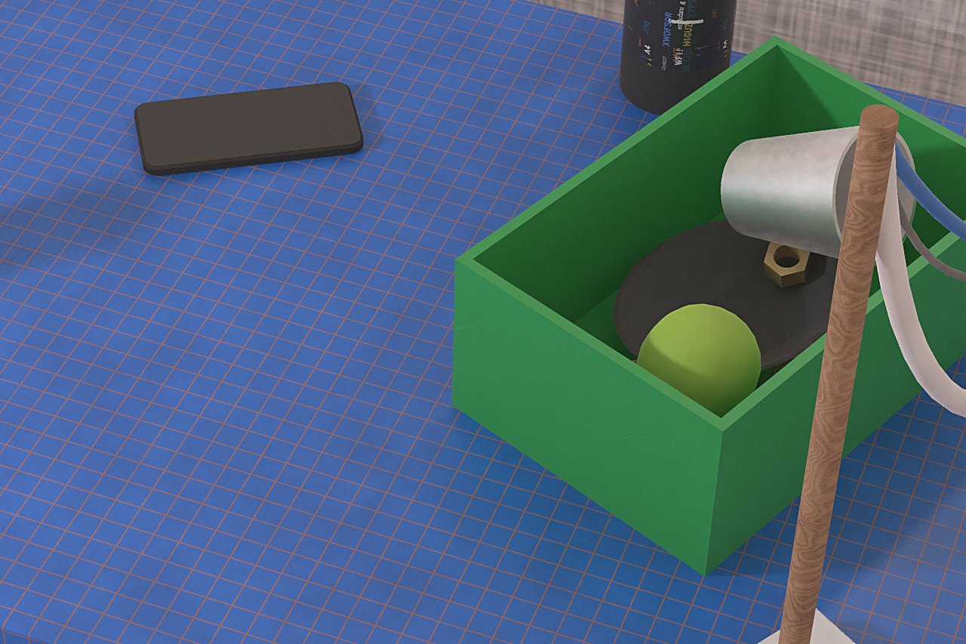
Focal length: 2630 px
### Does the phone at (247, 128) sit beyond the 3 meters mark from the camera? (yes/no)
no

### Roughly how far is the nut at (786, 273) from the phone at (247, 128) in the actual scene (m)? Tell me briefly.
~0.40 meters

### Please estimate how far pixel (955, 201) lies from pixel (876, 357). Give it in m. Tell me briefly.
Looks like 0.15 meters.

### Say the depth of the cup at (798, 188). Give it in m. Tell me briefly.
1.55 meters.

